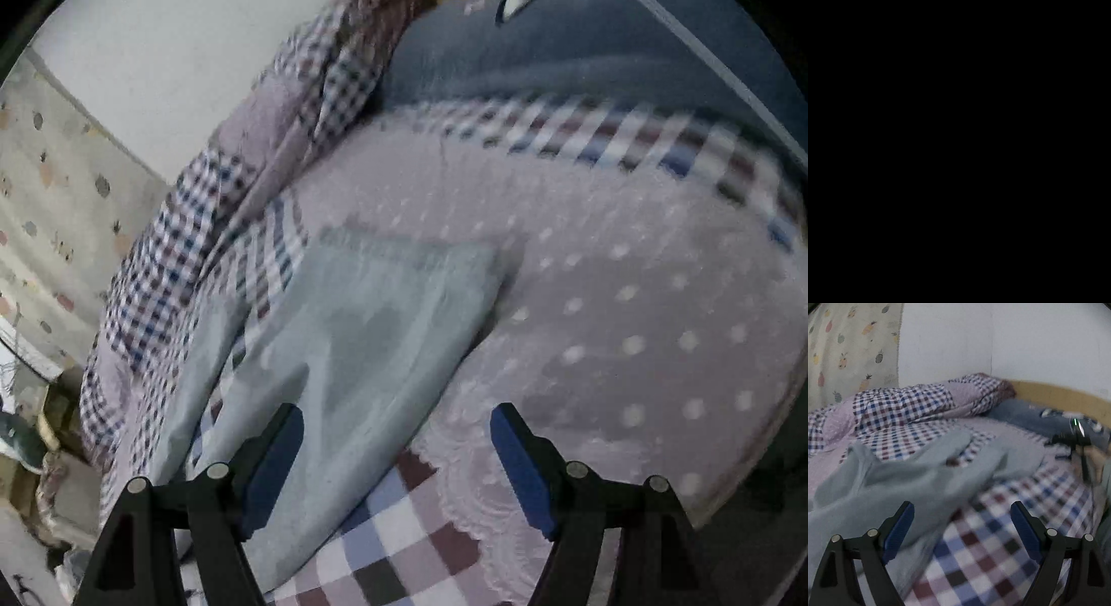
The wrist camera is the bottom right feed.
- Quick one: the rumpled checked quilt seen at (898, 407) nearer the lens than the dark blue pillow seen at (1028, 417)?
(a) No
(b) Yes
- (b) Yes
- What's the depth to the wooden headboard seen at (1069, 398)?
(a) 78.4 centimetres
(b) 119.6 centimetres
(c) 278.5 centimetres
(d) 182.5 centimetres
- (a) 78.4 centimetres
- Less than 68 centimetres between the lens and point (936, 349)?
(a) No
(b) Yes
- (a) No
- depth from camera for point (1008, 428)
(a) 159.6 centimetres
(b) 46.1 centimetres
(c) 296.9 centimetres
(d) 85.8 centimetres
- (d) 85.8 centimetres
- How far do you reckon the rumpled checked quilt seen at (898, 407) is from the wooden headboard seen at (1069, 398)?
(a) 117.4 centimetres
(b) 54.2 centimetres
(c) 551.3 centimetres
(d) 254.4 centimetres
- (a) 117.4 centimetres
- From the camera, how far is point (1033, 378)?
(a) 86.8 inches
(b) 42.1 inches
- (b) 42.1 inches
